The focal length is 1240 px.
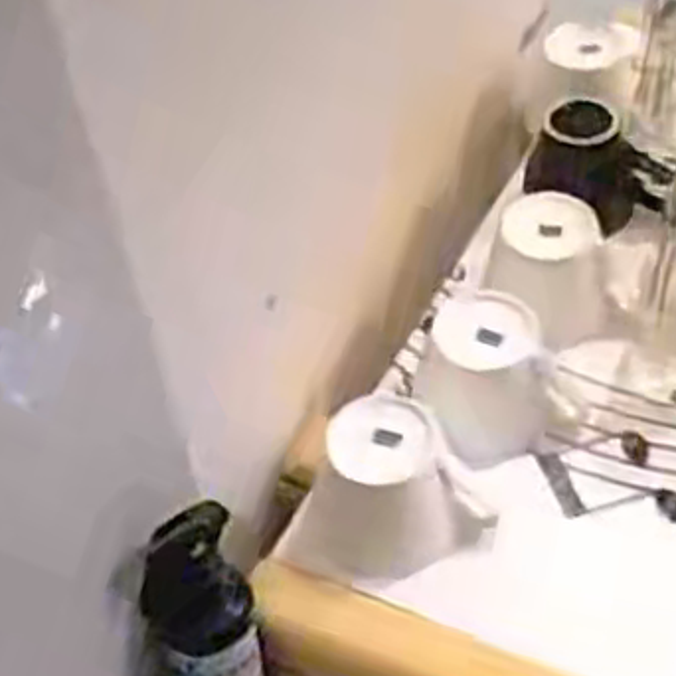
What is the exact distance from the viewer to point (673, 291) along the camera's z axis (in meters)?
0.75

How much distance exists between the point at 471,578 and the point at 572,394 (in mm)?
127

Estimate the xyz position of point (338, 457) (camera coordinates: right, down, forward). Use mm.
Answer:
(1, 64, 672)

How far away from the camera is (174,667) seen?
662 mm

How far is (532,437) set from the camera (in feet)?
2.39

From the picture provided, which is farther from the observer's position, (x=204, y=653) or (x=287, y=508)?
(x=287, y=508)

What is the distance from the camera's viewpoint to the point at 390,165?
104.6 cm

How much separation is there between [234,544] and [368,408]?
5.83 inches

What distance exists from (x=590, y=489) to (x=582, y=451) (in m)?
0.03

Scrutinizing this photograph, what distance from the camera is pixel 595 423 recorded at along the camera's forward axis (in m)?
0.73

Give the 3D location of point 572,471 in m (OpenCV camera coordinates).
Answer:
(0.136, 0.078, 0.715)

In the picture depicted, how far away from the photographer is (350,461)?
66.8cm

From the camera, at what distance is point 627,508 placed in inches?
27.43

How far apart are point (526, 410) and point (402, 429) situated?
0.09 m

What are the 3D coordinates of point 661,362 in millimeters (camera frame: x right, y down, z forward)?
(196, 16, 742)

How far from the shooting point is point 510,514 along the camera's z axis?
0.70 metres

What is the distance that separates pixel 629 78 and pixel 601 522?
0.35m

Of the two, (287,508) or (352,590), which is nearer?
(352,590)

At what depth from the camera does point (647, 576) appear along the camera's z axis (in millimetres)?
674

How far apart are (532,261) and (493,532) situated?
166 mm
